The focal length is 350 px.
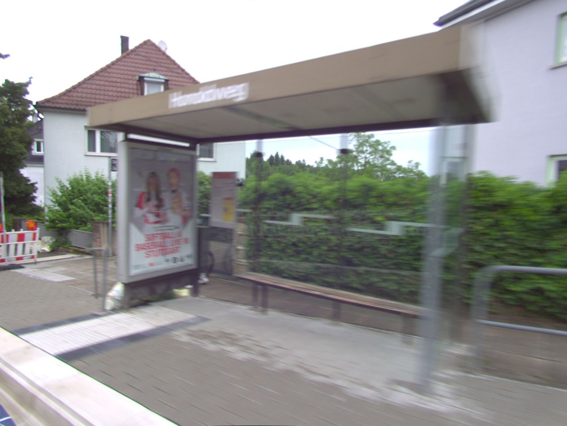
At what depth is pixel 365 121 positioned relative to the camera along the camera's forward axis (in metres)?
4.11

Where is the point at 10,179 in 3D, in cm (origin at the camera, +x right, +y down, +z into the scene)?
(-1141, -136, 1389)

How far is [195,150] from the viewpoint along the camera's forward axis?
18.1 feet

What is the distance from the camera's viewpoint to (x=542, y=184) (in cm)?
514

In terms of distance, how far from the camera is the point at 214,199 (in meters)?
5.40

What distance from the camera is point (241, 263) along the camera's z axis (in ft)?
26.0

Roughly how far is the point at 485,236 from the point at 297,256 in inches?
124

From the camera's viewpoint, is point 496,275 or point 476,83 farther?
point 496,275

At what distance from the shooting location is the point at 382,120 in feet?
13.2

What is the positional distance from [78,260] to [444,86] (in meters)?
11.4

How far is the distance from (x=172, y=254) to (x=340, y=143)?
292 centimetres

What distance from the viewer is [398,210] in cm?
589

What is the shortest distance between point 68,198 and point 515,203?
1441 centimetres

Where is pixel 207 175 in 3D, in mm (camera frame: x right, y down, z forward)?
(-1208, -580, 5547)

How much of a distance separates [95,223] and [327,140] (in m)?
9.71

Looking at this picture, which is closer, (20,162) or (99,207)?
(99,207)

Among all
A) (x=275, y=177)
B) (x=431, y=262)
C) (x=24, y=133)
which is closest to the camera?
(x=431, y=262)

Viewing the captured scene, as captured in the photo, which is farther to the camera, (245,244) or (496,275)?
(245,244)

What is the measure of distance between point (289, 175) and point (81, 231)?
29.9 ft

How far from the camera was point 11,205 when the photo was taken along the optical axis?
68.7ft

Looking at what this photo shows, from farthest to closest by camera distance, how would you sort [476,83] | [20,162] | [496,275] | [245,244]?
[20,162]
[245,244]
[496,275]
[476,83]

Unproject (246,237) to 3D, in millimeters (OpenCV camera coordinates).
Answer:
(-820, 534, 7803)

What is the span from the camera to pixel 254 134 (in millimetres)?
4996
